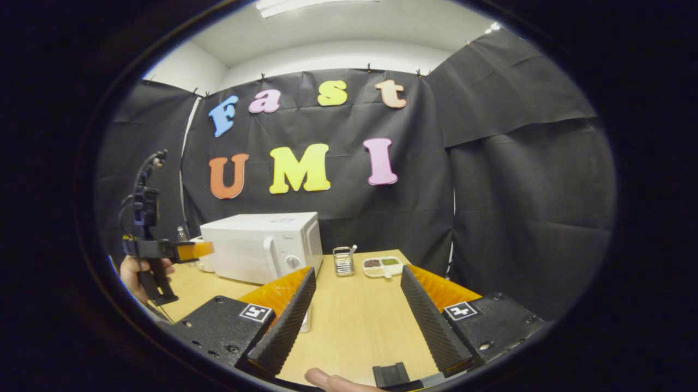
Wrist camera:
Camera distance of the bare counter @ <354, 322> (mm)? 332
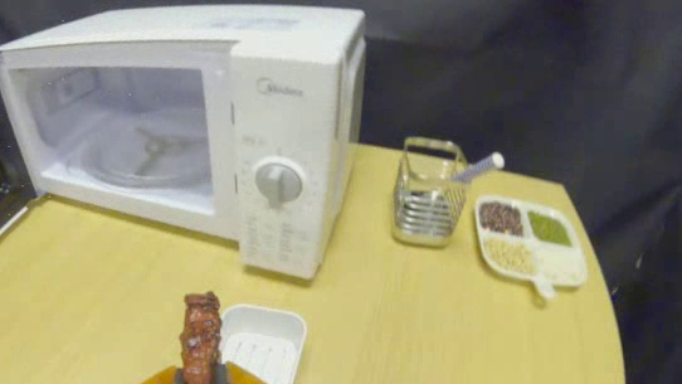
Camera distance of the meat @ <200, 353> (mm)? 129
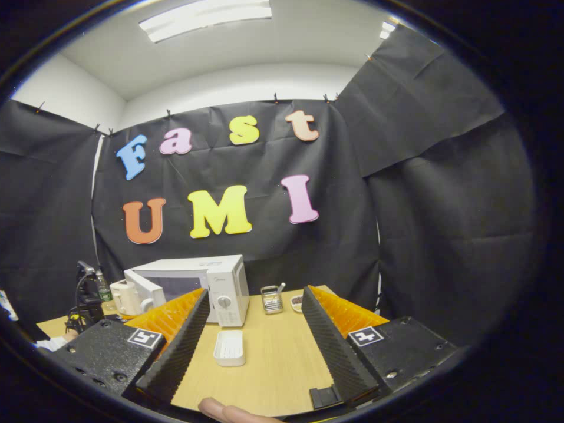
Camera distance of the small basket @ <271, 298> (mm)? 693
